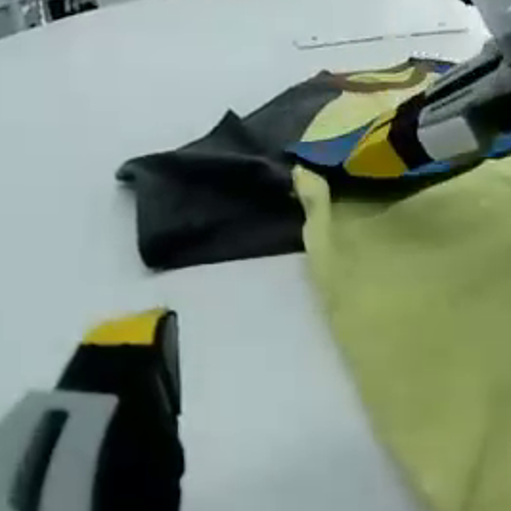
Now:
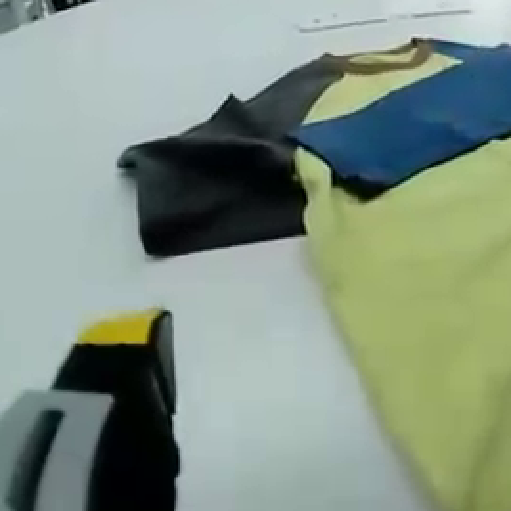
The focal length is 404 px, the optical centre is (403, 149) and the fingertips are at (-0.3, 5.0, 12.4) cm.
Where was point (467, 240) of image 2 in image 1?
[463, 258]
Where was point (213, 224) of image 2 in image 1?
[212, 239]
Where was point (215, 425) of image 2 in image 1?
[218, 431]
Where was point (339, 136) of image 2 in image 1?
[337, 154]
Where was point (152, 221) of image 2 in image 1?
[151, 233]
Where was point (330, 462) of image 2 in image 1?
[327, 470]
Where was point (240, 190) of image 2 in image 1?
[238, 206]
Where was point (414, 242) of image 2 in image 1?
[411, 259]
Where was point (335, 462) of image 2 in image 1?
[333, 470]
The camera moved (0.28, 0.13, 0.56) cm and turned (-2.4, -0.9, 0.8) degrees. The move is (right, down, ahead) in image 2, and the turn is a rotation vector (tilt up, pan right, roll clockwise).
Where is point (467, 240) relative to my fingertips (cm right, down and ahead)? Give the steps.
In image 1: (463, 258)
Lens distortion: small
With the camera's turn undone = (463, 258) rotated by (2.4, 0.9, -0.8) degrees = (470, 239)
Disparity in x = 470 - 467 = 3 px, too small to triangulate
Depth by eye ≈ 25.0 cm
Right of the camera ≈ 4.1 cm
Down from the camera ≈ 5.7 cm
Offset = (right, down, depth) - fingertips = (4.1, 5.7, 25.0) - (-0.3, 5.0, 12.4) = (4.4, 0.7, 12.6) cm
Would closing now pinch that exact spot? no
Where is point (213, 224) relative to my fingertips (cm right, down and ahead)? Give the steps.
In image 1: (212, 239)
Lens distortion: too large to triangulate
Depth by eye ≈ 24.4 cm
Right of the camera ≈ -12.7 cm
Down from the camera ≈ 5.0 cm
Offset = (right, down, depth) - fingertips = (-12.7, 5.0, 24.4) - (-0.3, 5.0, 12.4) = (-12.4, 0.0, 12.0) cm
Would closing now pinch that exact spot? no
